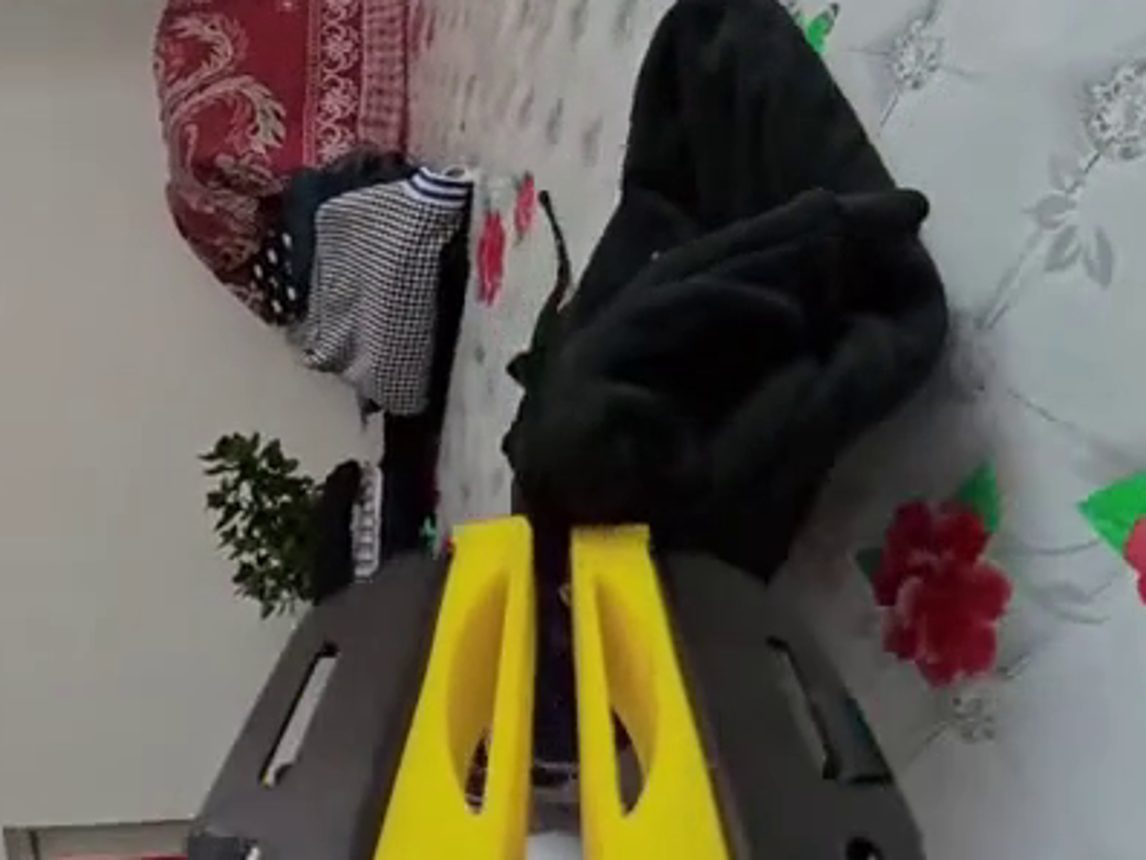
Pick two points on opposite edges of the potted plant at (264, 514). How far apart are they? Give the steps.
Real size ≈ 36.5 cm
Endpoints: (255, 436), (277, 614)
Size in pixels = √((277 − 255)² + (614 − 436)²) = 179 px
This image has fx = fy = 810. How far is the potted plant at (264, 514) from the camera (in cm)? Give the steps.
Distance = focal length × real size / size in pixels = 810 × 36.5 / 179 = 165.2 cm
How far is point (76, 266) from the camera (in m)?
1.745
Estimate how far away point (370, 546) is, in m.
1.280
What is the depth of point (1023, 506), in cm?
23.6
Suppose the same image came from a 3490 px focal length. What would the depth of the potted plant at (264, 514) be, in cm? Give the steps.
Distance = focal length × real size / size in pixels = 3490 × 36.5 / 179 = 711.6 cm
